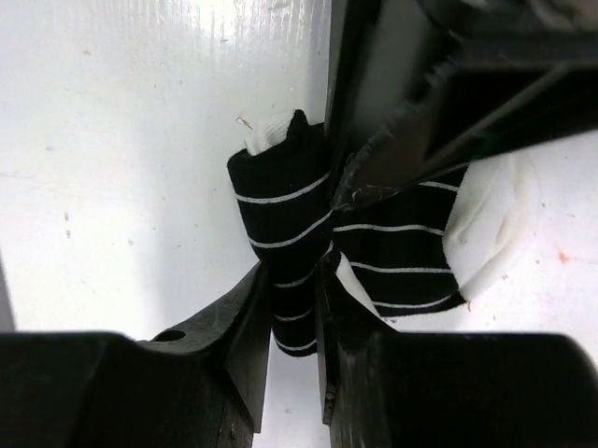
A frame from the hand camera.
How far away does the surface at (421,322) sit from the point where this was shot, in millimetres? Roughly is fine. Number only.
170
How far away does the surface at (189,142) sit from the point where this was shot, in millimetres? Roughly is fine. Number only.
145
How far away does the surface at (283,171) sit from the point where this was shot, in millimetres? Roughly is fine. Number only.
113
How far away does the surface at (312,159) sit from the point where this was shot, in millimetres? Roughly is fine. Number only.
115
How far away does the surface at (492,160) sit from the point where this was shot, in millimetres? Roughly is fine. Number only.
143
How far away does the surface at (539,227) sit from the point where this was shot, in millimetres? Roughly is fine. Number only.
153
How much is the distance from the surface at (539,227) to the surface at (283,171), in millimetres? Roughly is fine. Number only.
114
